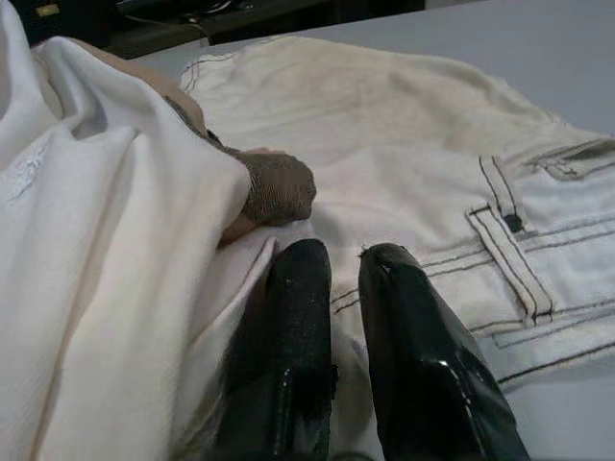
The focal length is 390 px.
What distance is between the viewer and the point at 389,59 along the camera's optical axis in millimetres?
397

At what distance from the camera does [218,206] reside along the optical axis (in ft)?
0.264

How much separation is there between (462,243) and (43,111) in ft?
0.470

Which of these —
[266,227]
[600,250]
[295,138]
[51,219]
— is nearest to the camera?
[51,219]

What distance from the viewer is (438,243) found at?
0.146m

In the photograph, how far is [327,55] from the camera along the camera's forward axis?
1.393 ft

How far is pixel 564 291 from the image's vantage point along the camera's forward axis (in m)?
0.133

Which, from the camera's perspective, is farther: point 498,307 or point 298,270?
point 498,307

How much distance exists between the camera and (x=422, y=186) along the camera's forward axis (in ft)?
0.568

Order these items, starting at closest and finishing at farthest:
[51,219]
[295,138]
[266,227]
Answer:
[51,219] → [266,227] → [295,138]

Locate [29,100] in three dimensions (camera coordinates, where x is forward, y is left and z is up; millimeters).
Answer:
(113, 81, 38)

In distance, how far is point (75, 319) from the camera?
65 mm

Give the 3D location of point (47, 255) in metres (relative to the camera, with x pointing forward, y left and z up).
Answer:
(0.067, 0.045, -0.004)

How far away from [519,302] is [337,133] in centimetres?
21.0

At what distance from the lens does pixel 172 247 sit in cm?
7.7

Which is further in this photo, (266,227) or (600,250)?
(600,250)

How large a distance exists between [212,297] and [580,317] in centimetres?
12.1

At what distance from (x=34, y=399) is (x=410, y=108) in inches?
12.49

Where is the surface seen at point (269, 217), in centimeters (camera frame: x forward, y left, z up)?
(9.9, 1.0, 0.3)

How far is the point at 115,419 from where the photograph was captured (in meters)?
0.057

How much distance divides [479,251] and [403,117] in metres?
0.197

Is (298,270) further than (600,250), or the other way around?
(600,250)

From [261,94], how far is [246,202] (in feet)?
1.043
